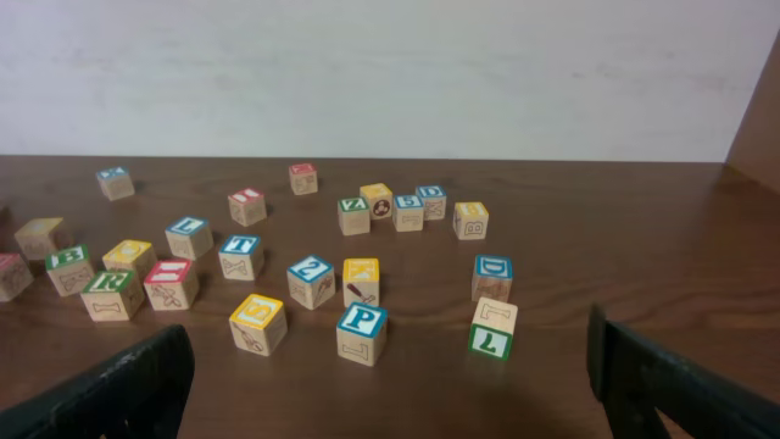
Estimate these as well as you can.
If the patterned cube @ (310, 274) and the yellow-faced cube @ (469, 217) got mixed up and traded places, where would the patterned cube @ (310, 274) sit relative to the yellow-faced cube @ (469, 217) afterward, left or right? right
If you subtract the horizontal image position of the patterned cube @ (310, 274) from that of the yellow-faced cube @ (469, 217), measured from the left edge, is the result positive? yes
